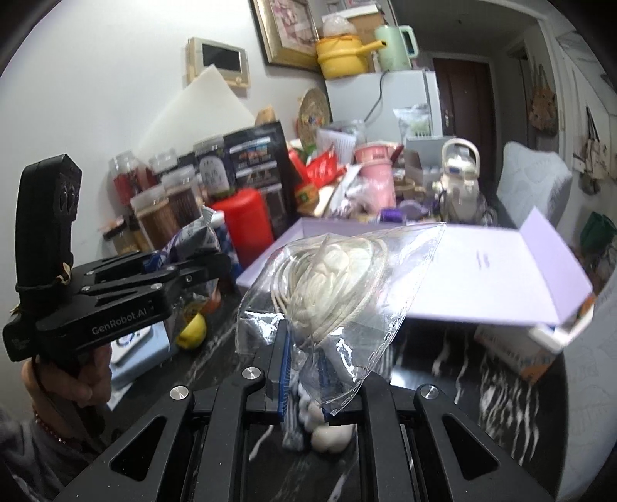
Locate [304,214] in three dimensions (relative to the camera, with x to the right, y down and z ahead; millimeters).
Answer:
(2, -107, 516)

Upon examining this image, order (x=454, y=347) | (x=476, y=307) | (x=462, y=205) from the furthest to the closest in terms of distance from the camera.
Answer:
(x=462, y=205)
(x=454, y=347)
(x=476, y=307)

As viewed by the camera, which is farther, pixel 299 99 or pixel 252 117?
pixel 299 99

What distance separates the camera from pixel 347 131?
1.975ft

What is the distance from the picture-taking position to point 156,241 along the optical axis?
0.308 m

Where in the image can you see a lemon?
(192, 327)

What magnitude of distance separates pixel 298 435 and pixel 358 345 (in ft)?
0.563

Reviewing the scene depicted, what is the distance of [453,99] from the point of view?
2.367 meters

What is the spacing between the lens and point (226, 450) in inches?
1.69

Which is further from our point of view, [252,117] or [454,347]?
[252,117]

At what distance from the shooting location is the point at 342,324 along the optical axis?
0.277 feet

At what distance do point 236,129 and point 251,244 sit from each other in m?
0.392

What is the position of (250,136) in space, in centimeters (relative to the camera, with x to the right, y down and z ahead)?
(-10.9, -26.2, 43.1)

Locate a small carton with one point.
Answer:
(521,348)

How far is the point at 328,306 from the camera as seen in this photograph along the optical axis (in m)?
0.092

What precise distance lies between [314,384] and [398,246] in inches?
2.55

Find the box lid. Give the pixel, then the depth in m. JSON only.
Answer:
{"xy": [494, 278], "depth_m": 0.226}

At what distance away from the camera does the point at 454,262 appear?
0.274 meters

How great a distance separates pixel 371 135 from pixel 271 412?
3.665 feet

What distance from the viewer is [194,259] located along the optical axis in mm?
152
